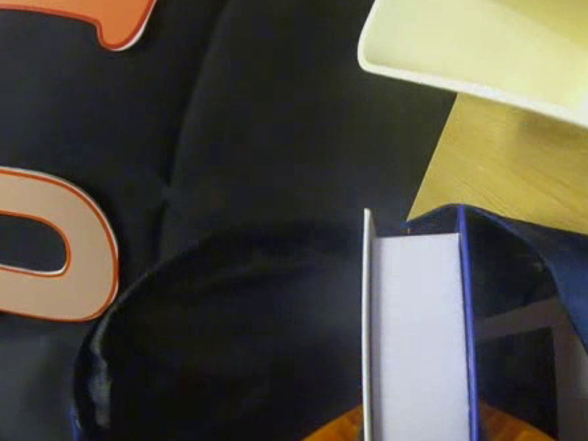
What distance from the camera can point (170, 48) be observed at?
0.394m

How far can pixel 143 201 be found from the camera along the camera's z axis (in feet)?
1.553

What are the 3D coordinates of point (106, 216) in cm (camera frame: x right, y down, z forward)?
(-22.7, -0.6, 47.4)

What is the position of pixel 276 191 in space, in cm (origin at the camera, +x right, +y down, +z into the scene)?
(-2.2, -3.8, 49.5)

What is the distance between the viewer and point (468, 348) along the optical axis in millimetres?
115

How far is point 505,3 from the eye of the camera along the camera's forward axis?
21.4cm

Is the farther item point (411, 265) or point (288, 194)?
point (288, 194)

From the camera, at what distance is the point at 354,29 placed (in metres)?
0.417

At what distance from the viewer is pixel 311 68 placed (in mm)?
434

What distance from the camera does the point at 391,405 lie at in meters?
0.113

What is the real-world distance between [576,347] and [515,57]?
0.207 m

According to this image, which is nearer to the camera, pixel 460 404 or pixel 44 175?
pixel 460 404

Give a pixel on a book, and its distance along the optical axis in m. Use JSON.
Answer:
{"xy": [420, 378], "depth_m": 0.115}

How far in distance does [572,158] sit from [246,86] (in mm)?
327

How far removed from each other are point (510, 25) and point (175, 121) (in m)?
0.339

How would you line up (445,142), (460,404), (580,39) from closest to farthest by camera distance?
(460,404) → (580,39) → (445,142)

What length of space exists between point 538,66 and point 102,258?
513mm

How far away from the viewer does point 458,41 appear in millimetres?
226
